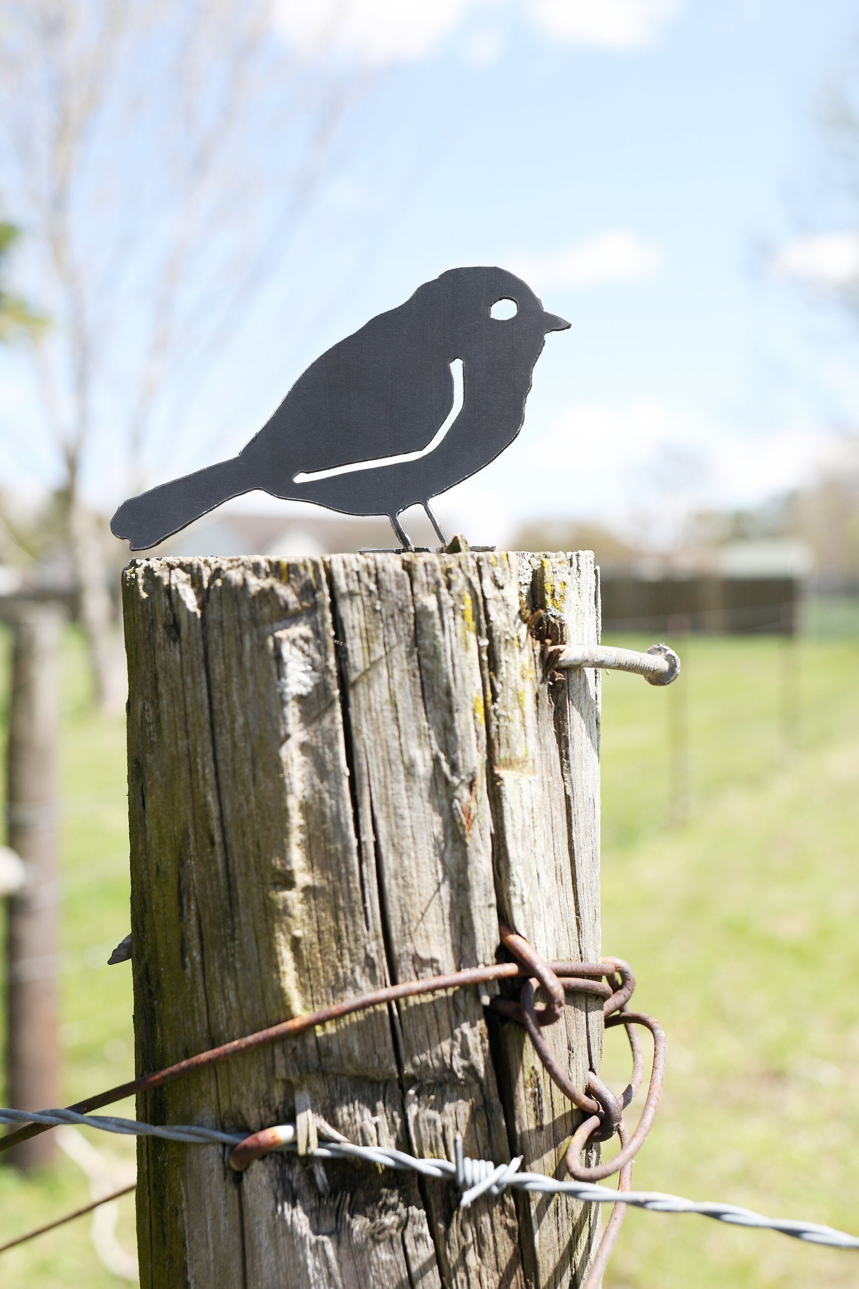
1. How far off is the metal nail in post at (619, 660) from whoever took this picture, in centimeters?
~38.0 centimeters.
